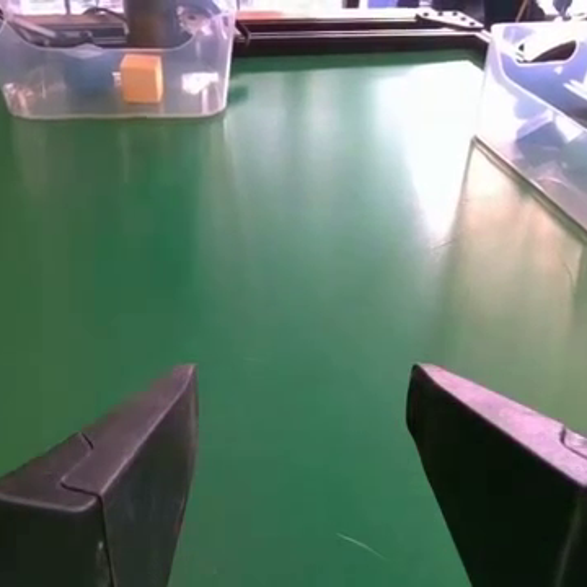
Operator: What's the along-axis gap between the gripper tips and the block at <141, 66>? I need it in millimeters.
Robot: 365mm
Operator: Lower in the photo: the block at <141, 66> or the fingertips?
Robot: the fingertips
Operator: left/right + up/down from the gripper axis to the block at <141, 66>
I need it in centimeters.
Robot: 10.9cm to the left; 7.8cm up
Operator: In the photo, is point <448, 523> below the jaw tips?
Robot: yes
